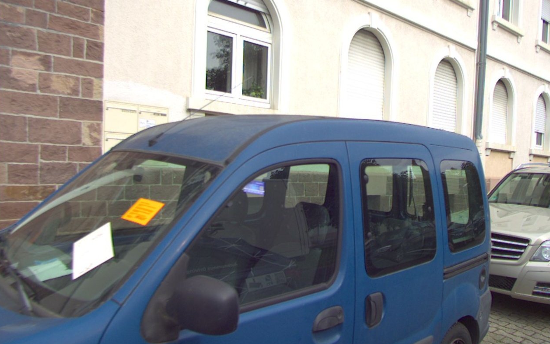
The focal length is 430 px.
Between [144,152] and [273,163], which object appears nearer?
[273,163]

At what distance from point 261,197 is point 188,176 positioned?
0.98m

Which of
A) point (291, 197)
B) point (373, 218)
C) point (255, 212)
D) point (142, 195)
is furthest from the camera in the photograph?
point (373, 218)

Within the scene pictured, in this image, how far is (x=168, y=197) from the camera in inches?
64.1

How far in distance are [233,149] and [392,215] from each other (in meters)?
1.47

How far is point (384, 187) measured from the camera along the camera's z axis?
2.38 metres

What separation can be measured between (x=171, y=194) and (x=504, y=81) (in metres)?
11.7

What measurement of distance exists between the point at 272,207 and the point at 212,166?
24.5 inches

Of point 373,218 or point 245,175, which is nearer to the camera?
point 245,175

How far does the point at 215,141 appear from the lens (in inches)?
75.0

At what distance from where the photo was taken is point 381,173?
2.22 metres

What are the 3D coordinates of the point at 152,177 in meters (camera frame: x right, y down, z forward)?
(-0.50, 0.02, 1.79)

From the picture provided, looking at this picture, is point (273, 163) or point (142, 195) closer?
point (273, 163)

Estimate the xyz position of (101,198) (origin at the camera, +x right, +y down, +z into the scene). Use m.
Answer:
(-0.72, 0.11, 1.84)

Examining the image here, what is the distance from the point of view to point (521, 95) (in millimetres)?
11509

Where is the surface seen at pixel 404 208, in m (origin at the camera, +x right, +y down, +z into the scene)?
(0.78, 0.21, 2.60)

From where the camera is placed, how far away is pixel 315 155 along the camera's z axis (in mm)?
1799

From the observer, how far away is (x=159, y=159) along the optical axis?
194 cm

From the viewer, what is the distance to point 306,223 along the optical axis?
131 inches

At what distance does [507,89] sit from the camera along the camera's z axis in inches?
448

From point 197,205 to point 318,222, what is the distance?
905mm

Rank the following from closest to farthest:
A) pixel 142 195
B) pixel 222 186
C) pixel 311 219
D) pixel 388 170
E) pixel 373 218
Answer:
pixel 222 186
pixel 142 195
pixel 388 170
pixel 373 218
pixel 311 219

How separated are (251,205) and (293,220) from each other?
0.94 metres
